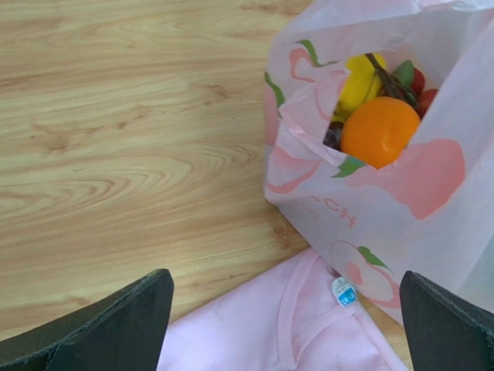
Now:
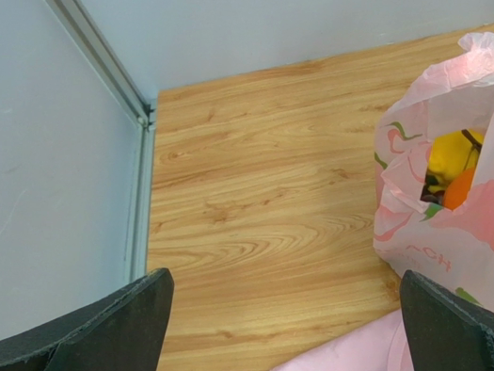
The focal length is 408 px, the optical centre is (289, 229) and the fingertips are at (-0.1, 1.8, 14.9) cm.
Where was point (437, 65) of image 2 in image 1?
out of view
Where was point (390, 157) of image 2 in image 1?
[291, 85]
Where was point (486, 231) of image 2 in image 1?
[411, 194]
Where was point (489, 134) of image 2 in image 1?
[452, 80]
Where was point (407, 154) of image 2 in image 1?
[315, 86]
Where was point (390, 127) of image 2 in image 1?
[295, 46]
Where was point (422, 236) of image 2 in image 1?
[329, 191]
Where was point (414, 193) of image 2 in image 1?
[318, 134]
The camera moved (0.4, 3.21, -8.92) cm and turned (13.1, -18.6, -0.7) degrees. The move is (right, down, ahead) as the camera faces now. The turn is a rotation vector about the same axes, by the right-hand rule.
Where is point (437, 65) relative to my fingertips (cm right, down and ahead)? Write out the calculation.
Match in image 1: out of view, so can't triangulate
Estimated depth: about 22.7 cm
Right of the camera: about 8.4 cm
Down from the camera: about -9.2 cm
Offset = (right, down, depth) - fingertips = (8.4, -9.2, 22.7) - (-0.1, 1.8, 14.9) = (8.5, -11.0, 7.8) cm
Would closing now pinch that exact spot? no
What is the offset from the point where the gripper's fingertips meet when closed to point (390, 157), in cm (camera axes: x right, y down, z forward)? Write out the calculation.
Match in image 1: (291, 85)
Lens distortion: small
Corrected for the turn = (291, 85) rotated by (-13.1, 18.6, 0.7) degrees = (427, 180)
Shift in x = 427 - 390 = 37 px
Pixels from centre = 427 - 289 = 138 px
Depth = (focal length * move right - pixels from centre * move ahead) / shift = (408 * 0.4 - 138 * (-8.92)) / 37 = (163.2 - (-1230.96)) / 37 = 1394.16 / 37 = 37.7 cm
Right of the camera = (x - centre x) * depth / focal length = (390 - 289) * 37.7 / 408 = 9.3 cm
Down from the camera = (y - centre y) * depth / focal length = (157 - 229) * 37.7 / 408 = -6.7 cm
Offset = (right, down, depth) - fingertips = (9.3, -6.7, 37.7) - (-0.1, 1.8, 14.9) = (9.4, -8.5, 22.8) cm
Would closing now pinch that exact spot? no
